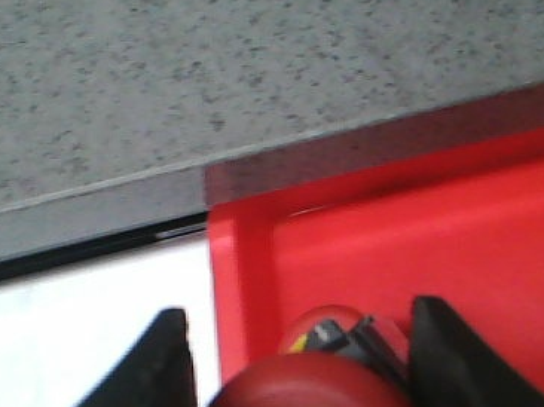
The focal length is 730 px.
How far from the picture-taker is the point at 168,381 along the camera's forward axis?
0.10 m

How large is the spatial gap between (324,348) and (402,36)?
0.17 metres

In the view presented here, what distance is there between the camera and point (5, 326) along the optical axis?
1.243 ft

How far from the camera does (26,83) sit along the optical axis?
1.021 feet

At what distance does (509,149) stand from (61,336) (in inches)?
9.10

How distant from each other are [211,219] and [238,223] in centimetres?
1.3

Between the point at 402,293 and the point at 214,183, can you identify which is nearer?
the point at 214,183

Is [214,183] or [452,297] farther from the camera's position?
[452,297]

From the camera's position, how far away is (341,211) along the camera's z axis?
1.133 ft

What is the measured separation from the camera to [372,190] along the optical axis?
1.092 feet

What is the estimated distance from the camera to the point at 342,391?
0.316ft

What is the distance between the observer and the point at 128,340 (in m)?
0.36

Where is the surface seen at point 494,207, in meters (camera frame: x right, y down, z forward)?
(0.101, 0.002, 0.329)

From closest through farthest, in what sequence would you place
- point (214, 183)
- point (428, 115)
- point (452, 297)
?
point (428, 115), point (214, 183), point (452, 297)

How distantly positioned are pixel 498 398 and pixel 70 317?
0.32 metres

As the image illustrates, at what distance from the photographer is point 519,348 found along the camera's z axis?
30.4 cm

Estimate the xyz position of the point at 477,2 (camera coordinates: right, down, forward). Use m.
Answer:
(0.078, -0.076, 0.270)

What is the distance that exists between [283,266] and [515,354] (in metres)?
0.11

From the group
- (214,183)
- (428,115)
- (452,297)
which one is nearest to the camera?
(428,115)

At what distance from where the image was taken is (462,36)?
0.27 meters

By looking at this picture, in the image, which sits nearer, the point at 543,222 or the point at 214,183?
the point at 214,183

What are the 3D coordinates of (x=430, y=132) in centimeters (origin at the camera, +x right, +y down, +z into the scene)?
(6.1, -2.7, 27.6)

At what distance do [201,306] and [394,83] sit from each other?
0.15m
